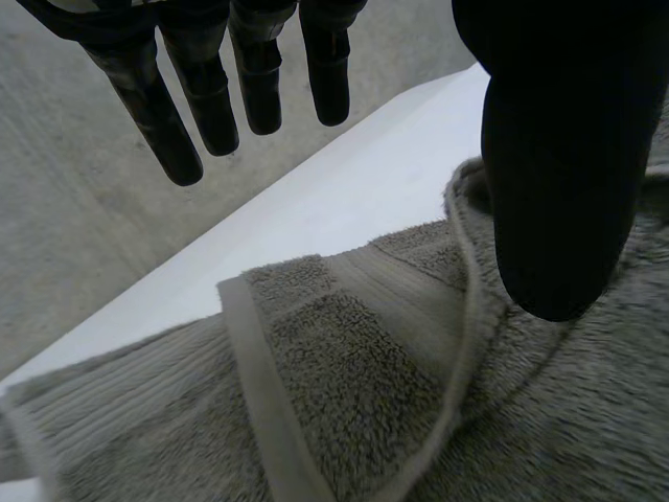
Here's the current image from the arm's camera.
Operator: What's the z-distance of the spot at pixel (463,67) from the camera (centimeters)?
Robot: 101.8 centimeters
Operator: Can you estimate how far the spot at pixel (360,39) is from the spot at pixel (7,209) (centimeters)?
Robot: 65.7 centimeters
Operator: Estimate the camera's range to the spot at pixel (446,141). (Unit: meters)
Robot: 0.445 meters
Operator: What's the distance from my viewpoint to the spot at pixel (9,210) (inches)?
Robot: 18.9 inches
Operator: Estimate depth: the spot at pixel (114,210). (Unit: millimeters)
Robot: 549 millimeters
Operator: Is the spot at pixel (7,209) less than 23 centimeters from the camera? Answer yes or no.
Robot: no
